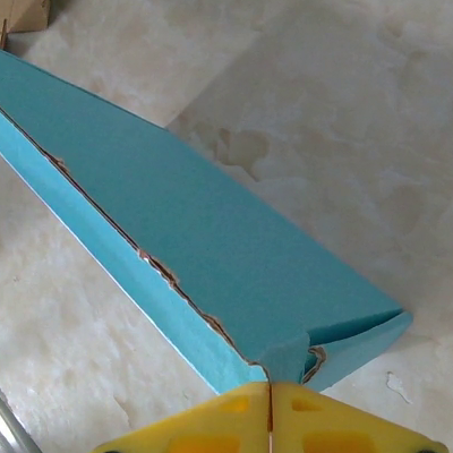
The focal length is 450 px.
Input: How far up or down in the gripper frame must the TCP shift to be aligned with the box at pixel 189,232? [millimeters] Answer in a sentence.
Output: In the end effector frame, the vertical misalignment between the approach axis and the box at pixel 189,232 is 12 mm up.
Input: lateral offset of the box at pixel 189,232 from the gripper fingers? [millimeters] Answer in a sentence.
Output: The off-center distance of the box at pixel 189,232 from the gripper centerline is 25 mm left.
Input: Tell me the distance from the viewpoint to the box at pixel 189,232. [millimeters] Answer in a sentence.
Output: The camera sees the box at pixel 189,232 at a depth of 141 mm.
